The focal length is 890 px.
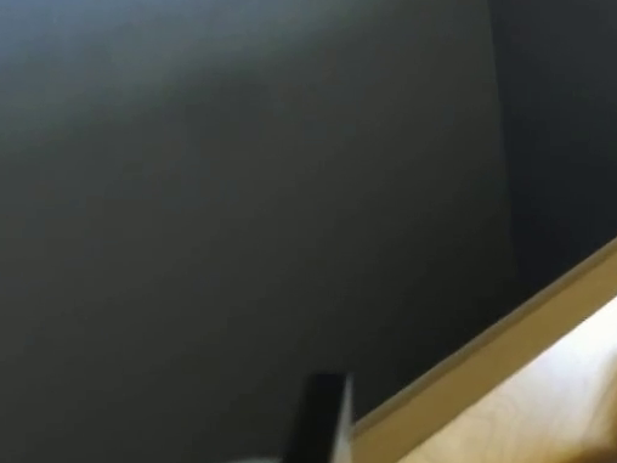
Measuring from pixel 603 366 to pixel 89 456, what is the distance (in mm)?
290

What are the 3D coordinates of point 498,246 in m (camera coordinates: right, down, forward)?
(0.145, 0.011, 0.668)

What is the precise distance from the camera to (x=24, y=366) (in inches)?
18.39

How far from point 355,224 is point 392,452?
287 millimetres

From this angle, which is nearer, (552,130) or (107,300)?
(107,300)

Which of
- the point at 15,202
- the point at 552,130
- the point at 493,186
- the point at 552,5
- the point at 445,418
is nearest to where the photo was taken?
the point at 445,418

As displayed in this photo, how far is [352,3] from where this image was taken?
1.736 feet

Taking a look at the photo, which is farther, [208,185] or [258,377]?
[258,377]

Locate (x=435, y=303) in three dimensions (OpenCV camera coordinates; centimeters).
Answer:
(9.3, 5.2, 64.3)

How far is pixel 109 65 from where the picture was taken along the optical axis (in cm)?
45.4

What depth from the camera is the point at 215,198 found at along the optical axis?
50.9 cm

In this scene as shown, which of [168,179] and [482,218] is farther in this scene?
[482,218]

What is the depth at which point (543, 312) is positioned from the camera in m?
0.360

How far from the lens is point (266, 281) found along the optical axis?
54.5 centimetres

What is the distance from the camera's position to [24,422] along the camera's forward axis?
18.69 inches

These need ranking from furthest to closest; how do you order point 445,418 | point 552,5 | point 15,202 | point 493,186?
point 493,186
point 552,5
point 15,202
point 445,418

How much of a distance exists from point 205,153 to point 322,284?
0.123 meters

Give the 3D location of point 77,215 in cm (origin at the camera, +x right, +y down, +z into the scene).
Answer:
(-11.3, -0.7, 46.3)

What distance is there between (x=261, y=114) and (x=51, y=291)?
14.8 centimetres

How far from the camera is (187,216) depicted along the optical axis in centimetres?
50.2

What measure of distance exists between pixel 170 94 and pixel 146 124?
20mm

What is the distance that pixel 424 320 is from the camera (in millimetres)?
640
